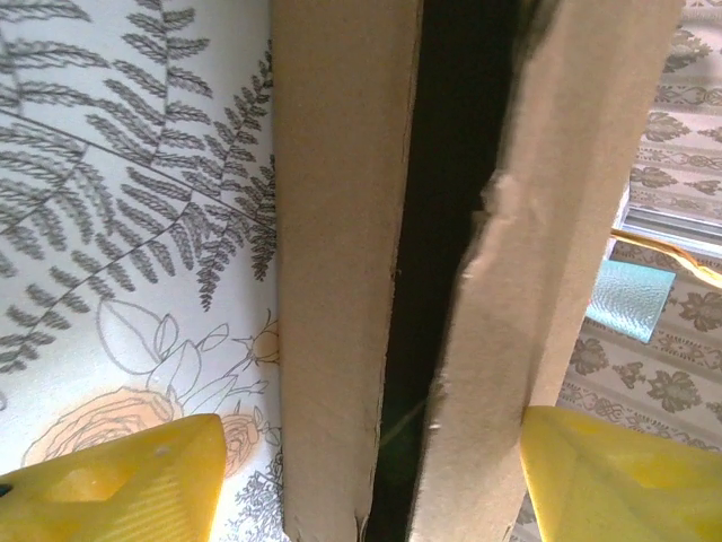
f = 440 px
(1) Tell me how much farther the gripper must advance to line up with the cardboard at (344, 62). Reply in plain English.
Solution: 26 mm or so.
(2) Determine whether the gripper is lined up with the cardboard at (344, 62) to a tolerance of 40 mm. Return a boolean.
Solution: False
